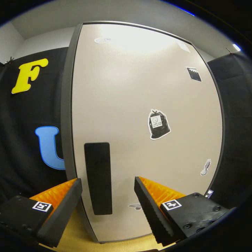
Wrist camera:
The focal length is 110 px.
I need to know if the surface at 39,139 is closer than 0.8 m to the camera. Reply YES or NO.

YES.

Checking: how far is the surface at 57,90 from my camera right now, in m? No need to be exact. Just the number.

0.57

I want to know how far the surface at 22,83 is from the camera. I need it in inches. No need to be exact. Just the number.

20

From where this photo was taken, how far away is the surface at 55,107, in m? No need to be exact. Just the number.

0.57

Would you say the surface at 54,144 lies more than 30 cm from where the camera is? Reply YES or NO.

YES.

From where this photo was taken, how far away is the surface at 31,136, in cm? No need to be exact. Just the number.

52

